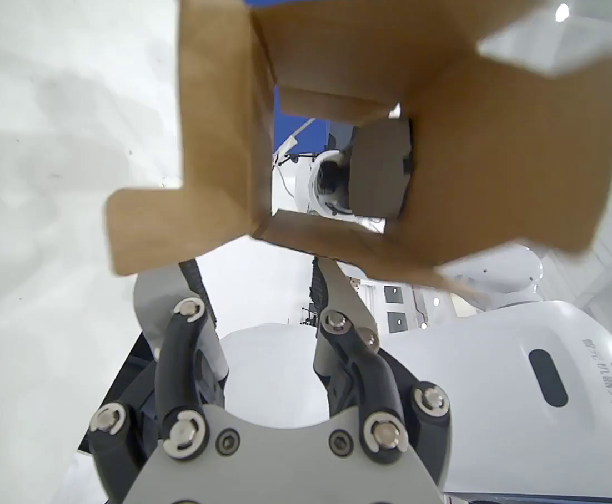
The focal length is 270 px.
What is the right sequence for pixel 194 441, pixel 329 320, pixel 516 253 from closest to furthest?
pixel 194 441 → pixel 329 320 → pixel 516 253

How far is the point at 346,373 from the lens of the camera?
7.5cm

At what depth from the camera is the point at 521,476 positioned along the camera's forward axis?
279mm

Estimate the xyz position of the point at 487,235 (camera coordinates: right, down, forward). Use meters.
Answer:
(0.059, -0.005, 0.090)

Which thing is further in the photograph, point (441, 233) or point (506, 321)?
point (506, 321)

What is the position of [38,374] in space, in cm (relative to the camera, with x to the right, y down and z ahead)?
(-18.2, 8.4, 15.5)

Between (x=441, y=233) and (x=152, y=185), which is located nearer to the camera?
(x=441, y=233)

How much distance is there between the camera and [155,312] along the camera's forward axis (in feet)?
0.282

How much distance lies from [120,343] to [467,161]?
0.292m

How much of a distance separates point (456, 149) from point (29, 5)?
0.264 m

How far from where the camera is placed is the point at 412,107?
0.457 ft

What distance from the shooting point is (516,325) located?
37.0 centimetres

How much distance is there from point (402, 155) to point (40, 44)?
24.3 centimetres

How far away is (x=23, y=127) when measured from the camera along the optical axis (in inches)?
5.68

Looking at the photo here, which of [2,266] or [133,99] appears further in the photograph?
[133,99]

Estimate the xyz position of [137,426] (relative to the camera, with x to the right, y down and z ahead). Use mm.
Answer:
(-43, 45, 62)

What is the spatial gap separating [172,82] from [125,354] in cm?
30.5

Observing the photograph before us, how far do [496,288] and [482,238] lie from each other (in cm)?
50.8

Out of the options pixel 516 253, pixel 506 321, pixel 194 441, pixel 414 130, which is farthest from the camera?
pixel 516 253

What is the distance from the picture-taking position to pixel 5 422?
5.18 inches

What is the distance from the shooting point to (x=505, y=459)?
0.291 metres

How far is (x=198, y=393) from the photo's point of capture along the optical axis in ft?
0.212

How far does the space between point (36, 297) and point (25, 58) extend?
0.508ft
